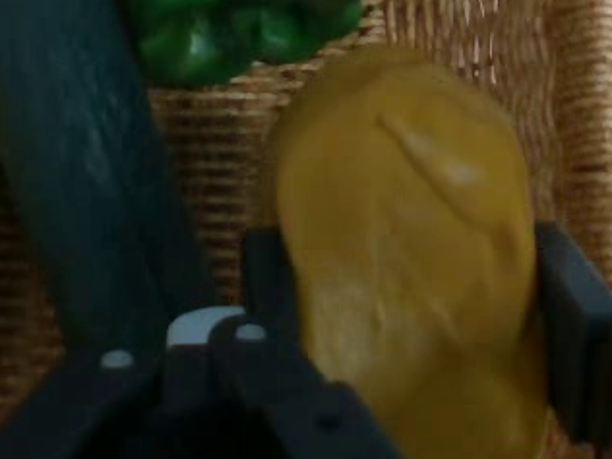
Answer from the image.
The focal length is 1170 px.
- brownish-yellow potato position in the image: (421, 252)
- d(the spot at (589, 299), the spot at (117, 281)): 12 cm
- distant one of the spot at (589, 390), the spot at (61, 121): The spot at (61, 121)
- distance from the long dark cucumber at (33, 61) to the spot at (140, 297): 6 cm
